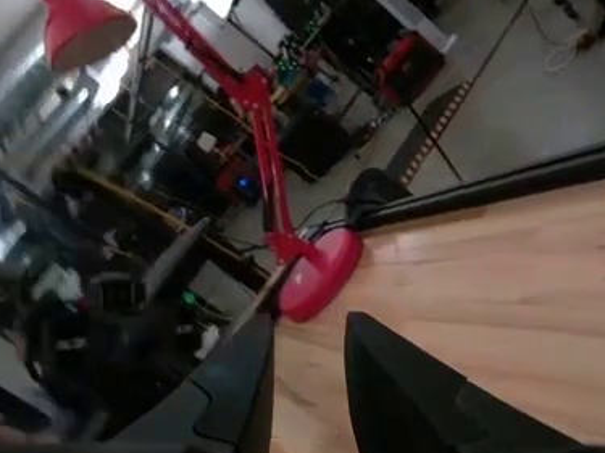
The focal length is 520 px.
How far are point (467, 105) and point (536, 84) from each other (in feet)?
1.777

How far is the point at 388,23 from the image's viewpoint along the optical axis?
370.5cm

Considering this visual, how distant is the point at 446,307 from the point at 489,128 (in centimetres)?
225.0

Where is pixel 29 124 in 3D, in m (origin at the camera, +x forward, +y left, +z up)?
(4.202, 2.258, 0.842)

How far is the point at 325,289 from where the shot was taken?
675 mm

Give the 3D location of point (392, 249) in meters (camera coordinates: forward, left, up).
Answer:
(0.627, -0.104, -0.027)

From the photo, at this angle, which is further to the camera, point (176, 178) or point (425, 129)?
point (176, 178)

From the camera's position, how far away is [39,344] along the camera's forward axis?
1.798 feet

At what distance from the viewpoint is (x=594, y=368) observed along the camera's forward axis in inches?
11.89

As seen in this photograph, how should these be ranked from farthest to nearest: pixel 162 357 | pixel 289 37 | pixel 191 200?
1. pixel 191 200
2. pixel 289 37
3. pixel 162 357

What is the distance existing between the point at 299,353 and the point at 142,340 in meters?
0.195

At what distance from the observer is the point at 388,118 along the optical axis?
12.966ft

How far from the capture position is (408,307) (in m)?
0.507

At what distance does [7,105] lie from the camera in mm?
3829

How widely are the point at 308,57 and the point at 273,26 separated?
56.5 cm

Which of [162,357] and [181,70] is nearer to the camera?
[162,357]

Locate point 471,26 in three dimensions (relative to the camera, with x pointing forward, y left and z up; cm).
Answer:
(373.3, -115.0, 136.7)

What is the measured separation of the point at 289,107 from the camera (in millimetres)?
4268

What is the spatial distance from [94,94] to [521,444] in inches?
200.78

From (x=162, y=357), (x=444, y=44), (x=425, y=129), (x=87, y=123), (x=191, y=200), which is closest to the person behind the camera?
(x=162, y=357)

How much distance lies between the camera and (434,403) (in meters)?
0.070

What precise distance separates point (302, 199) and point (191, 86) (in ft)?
5.162

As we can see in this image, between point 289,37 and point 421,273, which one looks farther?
point 289,37
